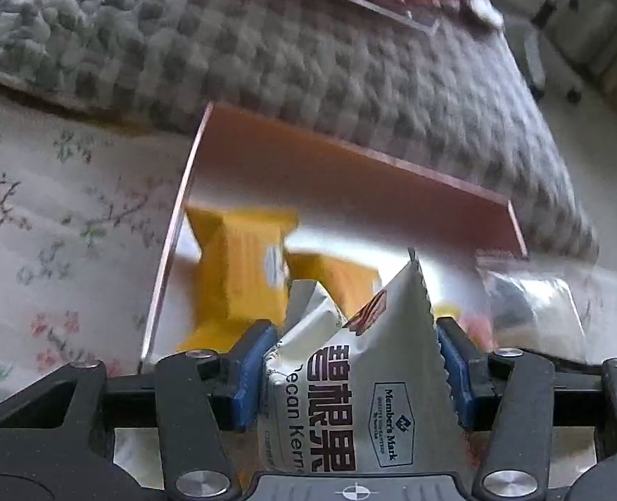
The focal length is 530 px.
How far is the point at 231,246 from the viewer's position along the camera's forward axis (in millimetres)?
281

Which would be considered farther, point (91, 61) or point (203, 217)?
point (91, 61)

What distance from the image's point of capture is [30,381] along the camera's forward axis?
0.236m

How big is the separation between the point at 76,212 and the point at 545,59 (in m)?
1.896

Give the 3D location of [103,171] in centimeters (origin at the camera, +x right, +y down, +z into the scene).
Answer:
(-13.8, -5.1, 33.0)

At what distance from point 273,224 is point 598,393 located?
237 mm

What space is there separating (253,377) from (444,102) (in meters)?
0.377

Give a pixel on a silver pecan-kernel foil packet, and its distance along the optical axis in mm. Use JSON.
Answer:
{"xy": [357, 394], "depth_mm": 115}

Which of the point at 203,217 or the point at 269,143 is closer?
the point at 203,217

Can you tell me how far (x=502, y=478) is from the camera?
0.062 m

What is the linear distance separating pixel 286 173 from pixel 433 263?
133 millimetres

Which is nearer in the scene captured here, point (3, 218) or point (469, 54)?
point (3, 218)

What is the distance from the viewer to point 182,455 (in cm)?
7.0

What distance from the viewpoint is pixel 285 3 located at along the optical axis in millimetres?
415

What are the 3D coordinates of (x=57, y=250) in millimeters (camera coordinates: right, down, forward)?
(-148, 3, 283)

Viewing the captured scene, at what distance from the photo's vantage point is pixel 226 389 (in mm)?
97

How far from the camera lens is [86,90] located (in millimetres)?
338

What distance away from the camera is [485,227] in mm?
419
